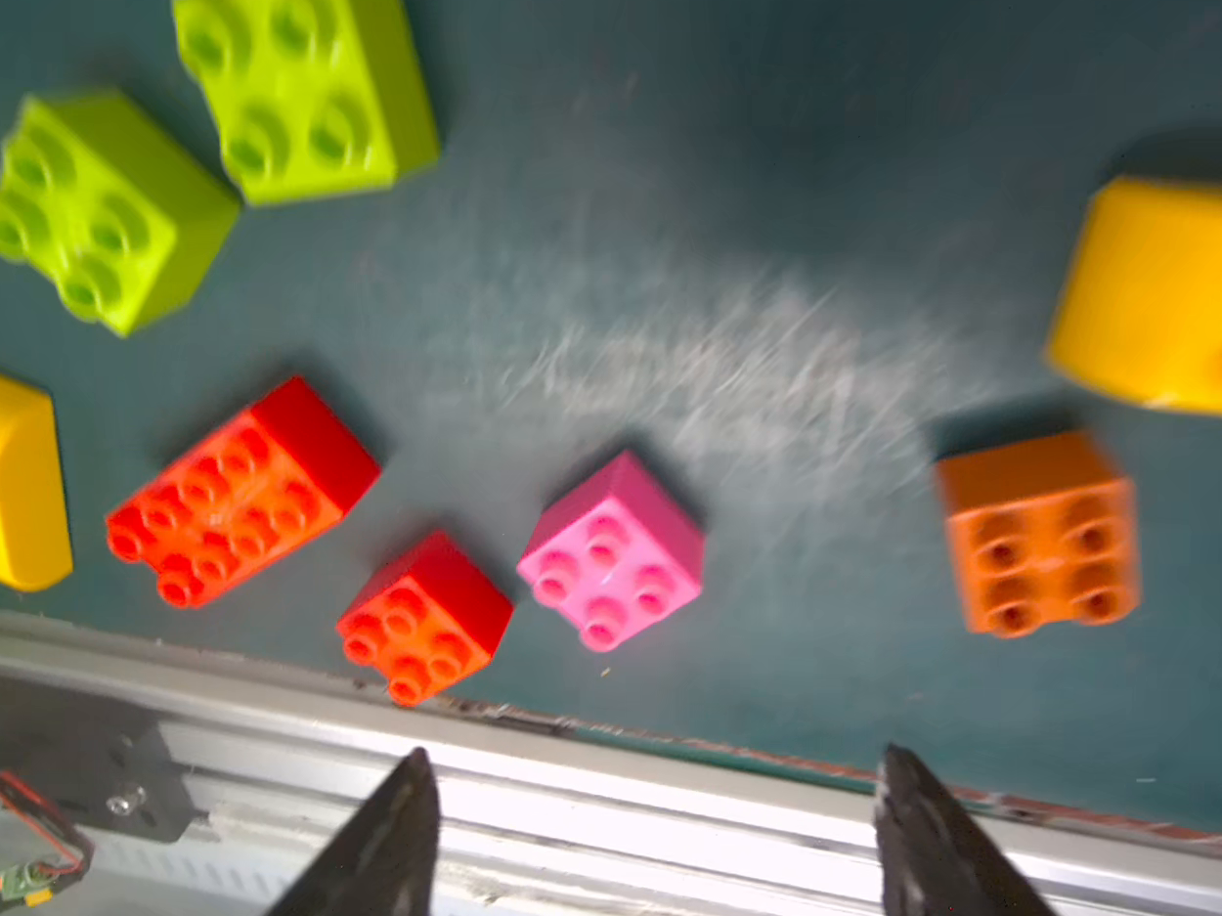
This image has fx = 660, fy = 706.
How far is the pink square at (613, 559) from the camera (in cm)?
15.4
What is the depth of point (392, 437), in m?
0.17
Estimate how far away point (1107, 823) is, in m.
0.20
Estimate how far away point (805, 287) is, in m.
0.14
